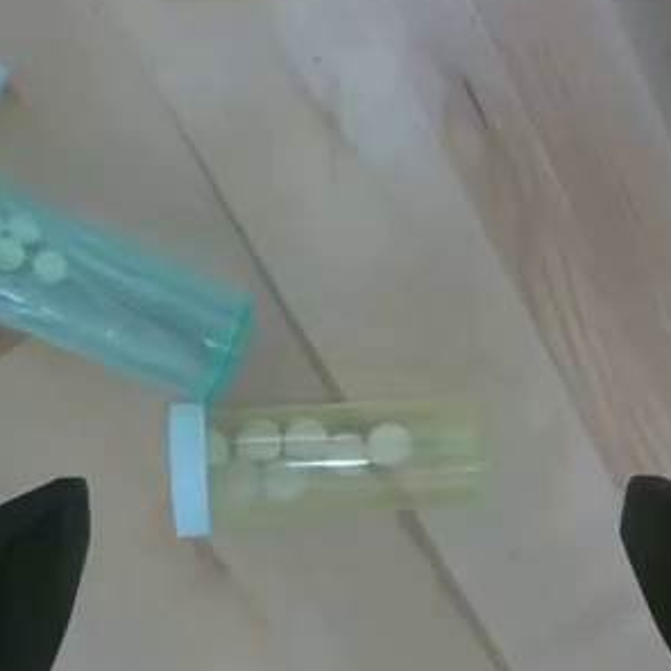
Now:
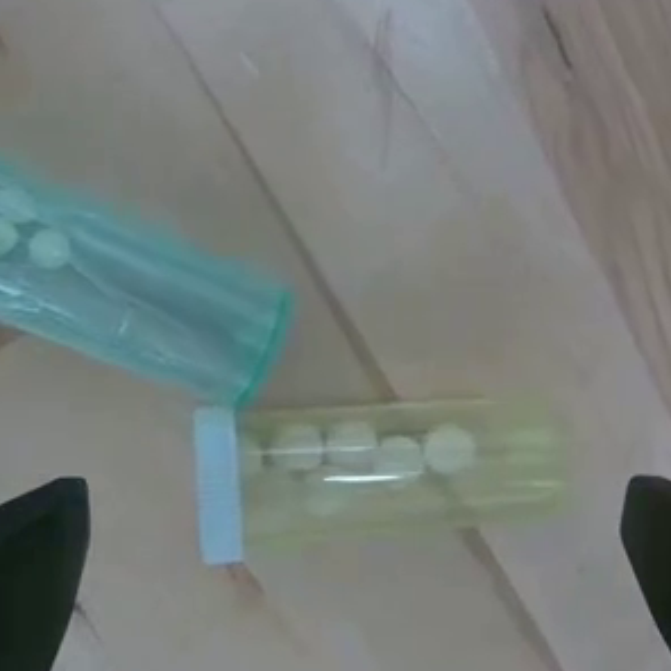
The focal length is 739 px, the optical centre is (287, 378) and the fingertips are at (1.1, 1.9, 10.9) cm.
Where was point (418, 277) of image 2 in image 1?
[361, 294]
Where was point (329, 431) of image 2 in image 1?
[286, 427]
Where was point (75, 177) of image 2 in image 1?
[73, 208]
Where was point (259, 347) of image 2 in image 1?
[223, 350]
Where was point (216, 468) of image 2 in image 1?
[187, 455]
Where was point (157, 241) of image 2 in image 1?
[141, 261]
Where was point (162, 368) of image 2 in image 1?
[143, 367]
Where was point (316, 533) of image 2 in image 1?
[275, 514]
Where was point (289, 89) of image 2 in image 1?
[254, 138]
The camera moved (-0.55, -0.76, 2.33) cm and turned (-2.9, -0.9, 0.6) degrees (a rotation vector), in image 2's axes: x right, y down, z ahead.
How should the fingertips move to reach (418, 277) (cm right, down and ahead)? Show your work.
In image 1: (361, 294)
Lens distortion: small
Corrected for the turn = (361, 294) rotated by (2.9, 0.9, -0.6) degrees = (372, 255)
Disparity in x = 372 - 418 = -46 px
Pixels from centre = 372 - 287 = 85 px
Depth = (focal length * move right - pixels from centre * move ahead) / disparity = (739 * (-0.55) - 85 * 2.33) / (-46) = (-406.45 - 198.05) / (-46) = -604.5 / (-46) = 13.1 cm
Right of the camera = (x - centre x) * depth / focal length = (418 - 287) * 13.1 / 739 = 2.3 cm
Down from the camera = (y - centre y) * depth / focal length = (277 - 378) * 13.1 / 739 = -1.8 cm
From the fingertips = (right, down, depth) - fingertips = (2.3, -1.8, 13.1) - (1.1, 1.9, 10.9) = (1.2, -3.7, 2.2) cm
Between the fingers? no
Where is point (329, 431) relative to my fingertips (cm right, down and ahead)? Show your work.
In image 1: (286, 427)
Lens distortion: small
Corrected for the turn = (286, 427) rotated by (2.9, 0.9, -0.6) degrees = (298, 389)
Disparity in y = 389 - 431 = -42 px
Pixels from centre = 389 - 378 = 11 px
Depth = (focal length * move down - pixels from centre * move ahead) / disparity = (739 * (-0.76) - 11 * 2.33) / (-42) = (-561.64 - 25.63) / (-42) = -587.27 / (-42) = 14.0 cm
Right of the camera = (x - centre x) * depth / focal length = (329 - 287) * 14.0 / 739 = 0.8 cm
Down from the camera = (y - centre y) * depth / focal length = (431 - 378) * 14.0 / 739 = 1.0 cm
From the fingertips = (right, down, depth) - fingertips = (0.8, 1.0, 14.0) - (1.1, 1.9, 10.9) = (-0.3, -0.9, 3.1) cm
Between the fingers? no
